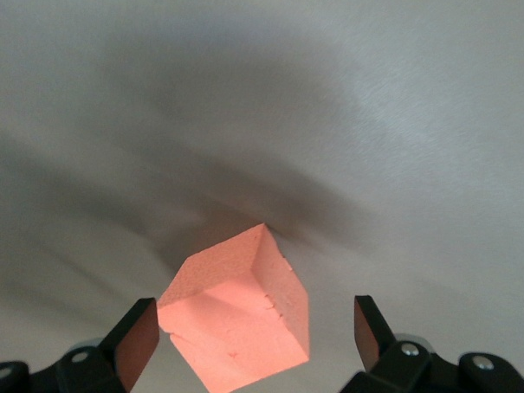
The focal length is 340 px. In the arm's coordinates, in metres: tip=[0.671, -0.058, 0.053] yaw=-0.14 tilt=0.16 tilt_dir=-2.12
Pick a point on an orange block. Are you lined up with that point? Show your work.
Orange block: pixel (234, 306)
Spot straight below the gripper: (257, 308)
Gap right in the picture ≈ -0.010 m
Gap up in the picture ≈ 0.006 m
Picture right, in the arm's axes = (cos(yaw), sin(yaw)) = (cos(-0.14), sin(-0.14)) = (0.990, -0.140)
Picture up, in the arm's axes = (-sin(yaw), cos(yaw)) = (0.140, 0.990)
Move = gap right * picture right + gap up * picture up = -0.010 * (0.990, -0.140) + 0.006 * (0.140, 0.990) = (-0.009, 0.007) m
Goal = tip + move = (0.671, -0.058) + (-0.009, 0.007) = (0.662, -0.051) m
Length of the move = sqrt((-0.009)^2 + 0.007^2) = 0.011 m
Lined up (within 0.02 m)? 0.011 < 0.02, so yes
